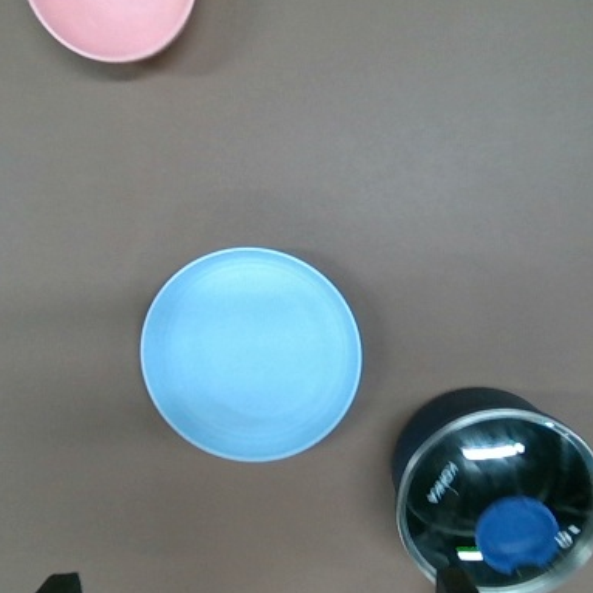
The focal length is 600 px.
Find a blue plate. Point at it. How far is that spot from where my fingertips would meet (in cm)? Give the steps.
Where the fingertips would meet: at (260, 581), depth: about 16.4 cm
Blue plate: at (250, 338), depth: about 55.7 cm
Forward = object depth - fingertip depth = 55.7 - 16.4 = 39.3 cm
Right of the fingertips: about -3.5 cm
Down from the fingertips: about -8.3 cm
Straight-line distance = sqrt(forward^2 + right^2 + down^2) = sqrt(39.3^2 + (-3.5)^2 + (-8.3)^2) = 40.3 cm
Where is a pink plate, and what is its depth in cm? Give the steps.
Location: (104, 23)
Edge pixels: (44, 25), (183, 25)
Apparent size = 183 - 44 = 139 px
Actual size: about 10.9 cm
Distance from the camera = focal length * actual size / apparent size = 600 * 10.9 / 139 = 47.1 cm
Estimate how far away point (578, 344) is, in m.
0.546
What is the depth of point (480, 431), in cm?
48.5
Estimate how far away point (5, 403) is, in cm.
58.8
